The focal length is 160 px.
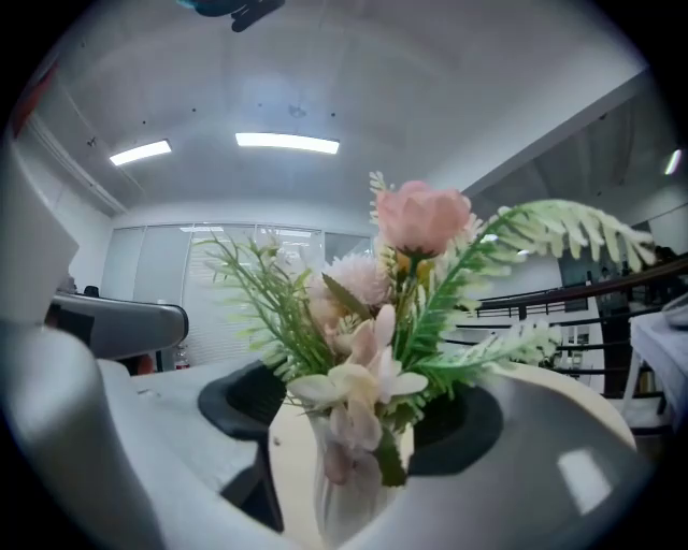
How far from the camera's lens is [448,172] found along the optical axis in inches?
62.02

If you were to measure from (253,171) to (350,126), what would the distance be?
1.88m

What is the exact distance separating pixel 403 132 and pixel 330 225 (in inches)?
79.75

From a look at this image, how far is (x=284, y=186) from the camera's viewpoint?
8.874ft

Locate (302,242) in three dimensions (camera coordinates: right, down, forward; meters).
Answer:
(-0.729, -0.547, 2.644)

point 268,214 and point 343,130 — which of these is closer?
point 343,130

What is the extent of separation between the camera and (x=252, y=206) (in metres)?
2.50

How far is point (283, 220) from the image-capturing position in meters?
2.63

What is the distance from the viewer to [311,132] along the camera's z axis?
6.726 ft

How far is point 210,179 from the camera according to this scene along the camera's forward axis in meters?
2.27

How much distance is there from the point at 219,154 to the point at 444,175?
353.3cm

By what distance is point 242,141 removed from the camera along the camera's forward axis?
4.416 ft

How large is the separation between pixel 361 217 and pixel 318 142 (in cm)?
173.6

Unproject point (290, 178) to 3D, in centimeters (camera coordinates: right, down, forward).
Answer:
(-103.4, -180.2, 269.4)

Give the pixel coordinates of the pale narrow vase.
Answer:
[343, 483]

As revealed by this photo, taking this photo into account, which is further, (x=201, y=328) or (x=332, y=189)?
(x=332, y=189)

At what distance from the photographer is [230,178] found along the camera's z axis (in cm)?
239.1

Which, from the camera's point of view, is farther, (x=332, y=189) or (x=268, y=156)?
(x=332, y=189)
